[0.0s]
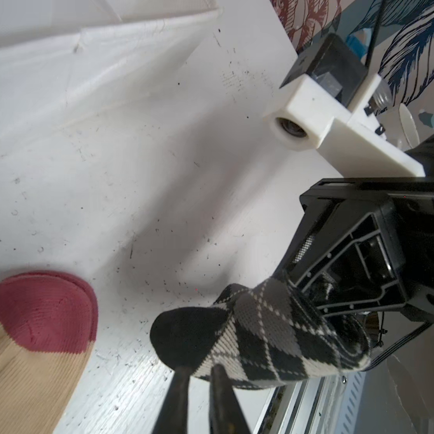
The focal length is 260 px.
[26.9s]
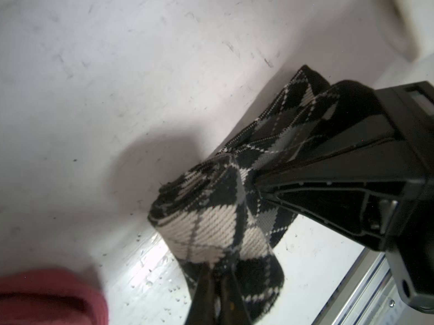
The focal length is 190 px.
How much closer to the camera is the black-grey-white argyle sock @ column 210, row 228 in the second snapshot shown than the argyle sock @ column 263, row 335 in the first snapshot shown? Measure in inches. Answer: 2.0 inches
